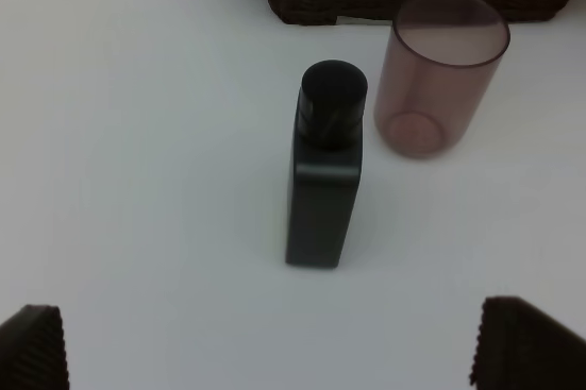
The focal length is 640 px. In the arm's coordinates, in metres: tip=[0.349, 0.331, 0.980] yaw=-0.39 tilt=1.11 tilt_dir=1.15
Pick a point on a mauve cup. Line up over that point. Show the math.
Mauve cup: pixel (438, 75)
Where the gripper would land: below the image
Offset right in the image ~ 0.111 m
Offset up in the image ~ 0.216 m
Image right, in the arm's axes = (cos(yaw), sin(yaw)) = (cos(-0.39), sin(-0.39)) = (0.925, -0.380)
Image up, in the arm's axes = (-sin(yaw), cos(yaw)) = (0.380, 0.925)
Move = offset right * image right + offset up * image up = 0.111 * (0.925, -0.380) + 0.216 * (0.380, 0.925) = (0.185, 0.158) m
Target = tip + move = (0.349, 0.331) + (0.185, 0.158) = (0.534, 0.489) m
Distance to move = sqrt(0.185**2 + 0.158**2) = 0.243 m
Lined up before the move (within 0.02 m)? 0.243 >= 0.02, so no
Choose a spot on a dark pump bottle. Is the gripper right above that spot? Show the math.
Dark pump bottle: pixel (323, 171)
Where the gripper would land: below the image
Offset right in the image ~ 0.040 m
Offset up in the image ~ 0.143 m
Image right, in the arm's axes = (cos(yaw), sin(yaw)) = (cos(-0.39), sin(-0.39)) = (0.925, -0.380)
Image up, in the arm's axes = (-sin(yaw), cos(yaw)) = (0.380, 0.925)
Move = offset right * image right + offset up * image up = 0.040 * (0.925, -0.380) + 0.143 * (0.380, 0.925) = (0.091, 0.117) m
Target = tip + move = (0.349, 0.331) + (0.091, 0.117) = (0.440, 0.448) m
Distance to move = sqrt(0.091**2 + 0.117**2) = 0.148 m
Lined up (within 0.02 m)? 0.148 >= 0.02, so no
